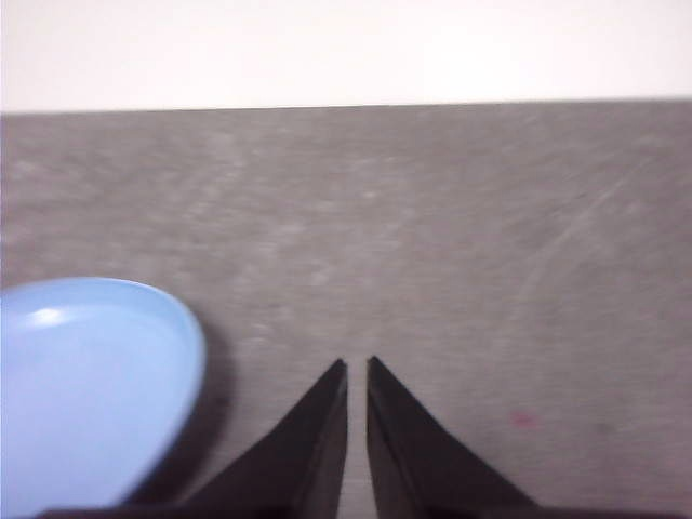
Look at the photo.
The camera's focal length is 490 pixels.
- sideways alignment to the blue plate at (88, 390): Left 5.8 inches.
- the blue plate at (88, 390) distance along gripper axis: 4.8 inches.
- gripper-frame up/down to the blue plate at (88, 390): Down 3.7 inches.
